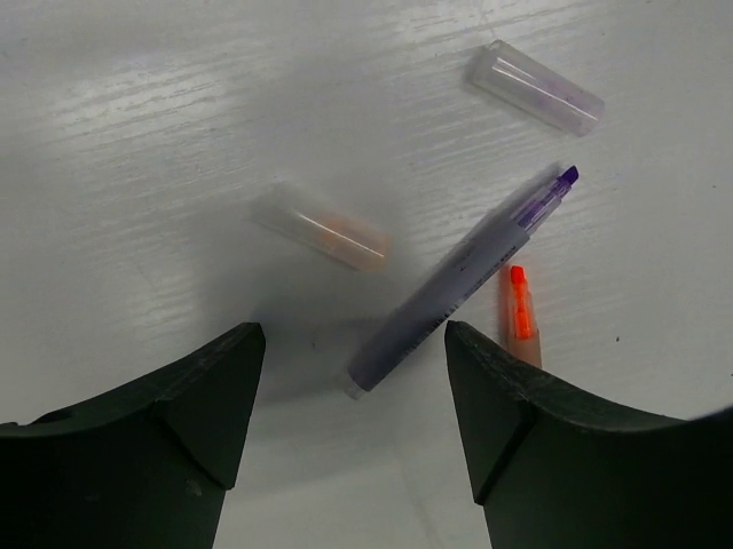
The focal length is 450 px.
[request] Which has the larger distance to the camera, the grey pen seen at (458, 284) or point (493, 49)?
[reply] grey pen seen at (458, 284)
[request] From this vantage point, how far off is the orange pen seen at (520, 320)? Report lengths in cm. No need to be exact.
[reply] 16
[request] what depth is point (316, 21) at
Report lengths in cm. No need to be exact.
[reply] 12
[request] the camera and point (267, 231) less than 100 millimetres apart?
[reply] no
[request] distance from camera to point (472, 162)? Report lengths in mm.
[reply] 142
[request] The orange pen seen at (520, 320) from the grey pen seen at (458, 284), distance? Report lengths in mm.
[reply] 28
